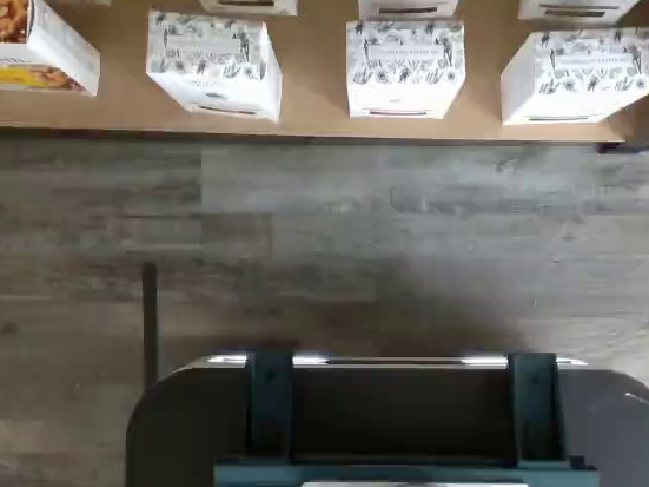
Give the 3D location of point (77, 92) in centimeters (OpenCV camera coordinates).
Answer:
(-31.7, -19.3, 93.2)

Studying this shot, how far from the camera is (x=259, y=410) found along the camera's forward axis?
2.093 feet

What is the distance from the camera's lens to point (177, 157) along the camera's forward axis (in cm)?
101.2

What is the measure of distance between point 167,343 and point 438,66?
0.537 meters

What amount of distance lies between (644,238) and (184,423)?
674mm

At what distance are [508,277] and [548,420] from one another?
1.248ft

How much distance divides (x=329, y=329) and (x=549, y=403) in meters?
0.415

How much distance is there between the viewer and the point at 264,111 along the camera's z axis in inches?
34.53

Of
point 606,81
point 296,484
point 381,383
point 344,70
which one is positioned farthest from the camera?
point 344,70

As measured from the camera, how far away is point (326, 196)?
0.997 m

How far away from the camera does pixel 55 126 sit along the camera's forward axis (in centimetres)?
95.2

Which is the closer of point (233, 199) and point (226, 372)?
point (226, 372)

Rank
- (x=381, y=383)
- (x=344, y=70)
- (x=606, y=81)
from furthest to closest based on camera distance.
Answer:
1. (x=344, y=70)
2. (x=606, y=81)
3. (x=381, y=383)

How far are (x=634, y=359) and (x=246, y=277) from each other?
1.795ft

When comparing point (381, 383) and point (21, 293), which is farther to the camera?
point (21, 293)

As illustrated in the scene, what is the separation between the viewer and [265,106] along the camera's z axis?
33.65 inches

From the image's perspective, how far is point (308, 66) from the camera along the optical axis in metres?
0.934

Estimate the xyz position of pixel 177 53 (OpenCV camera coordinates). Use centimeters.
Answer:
(-15.3, -19.7, 75.3)

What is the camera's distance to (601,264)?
974 mm

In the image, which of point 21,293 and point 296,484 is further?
point 21,293

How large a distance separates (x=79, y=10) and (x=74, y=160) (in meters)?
0.202

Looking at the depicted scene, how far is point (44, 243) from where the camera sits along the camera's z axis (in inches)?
40.02

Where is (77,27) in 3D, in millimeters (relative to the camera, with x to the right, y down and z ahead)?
(-323, -281, 952)
